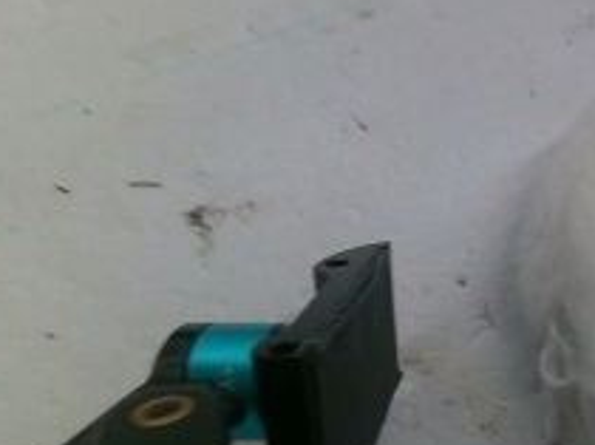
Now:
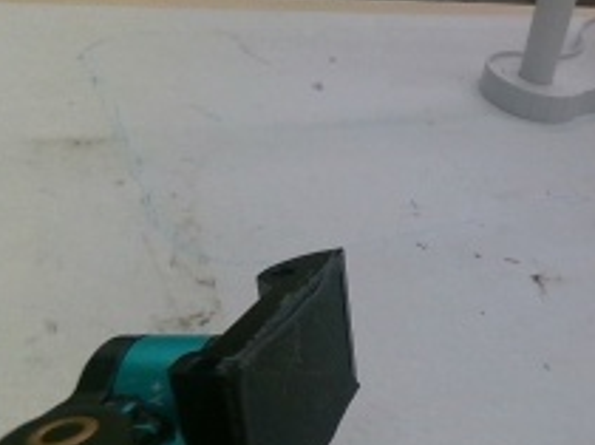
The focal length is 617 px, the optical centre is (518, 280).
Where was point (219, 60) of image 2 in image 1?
out of view
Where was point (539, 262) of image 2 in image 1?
[216, 176]
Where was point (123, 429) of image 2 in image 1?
on the gripper
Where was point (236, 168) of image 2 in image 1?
out of view
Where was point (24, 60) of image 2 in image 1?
out of view
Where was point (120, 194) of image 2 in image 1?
out of view
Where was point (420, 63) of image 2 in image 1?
out of view
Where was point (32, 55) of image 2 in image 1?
out of view
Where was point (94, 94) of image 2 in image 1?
out of view
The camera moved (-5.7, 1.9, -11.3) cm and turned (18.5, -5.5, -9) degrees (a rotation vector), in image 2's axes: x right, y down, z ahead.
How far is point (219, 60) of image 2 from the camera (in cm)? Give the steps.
Match in image 1: out of view, so can't triangulate
Depth by eye: about 30.1 cm
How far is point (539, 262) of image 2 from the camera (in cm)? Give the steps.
Match in image 1: (216, 176)
Lens distortion: small
Without the rotation = (216, 176) rotated by (-18.5, 5.5, 9) degrees = (293, 337)
Disparity in x = 293 - 539 = -246 px
Pixels from centre = 293 - 518 = -225 px
Depth = (focal length * move right - pixels from centre * move ahead) / disparity = (617 * (-5.7) - (-225) * (-11.3)) / (-246) = (-3516.9 - 2542.5) / (-246) = -6059.4 / (-246) = 24.6 cm
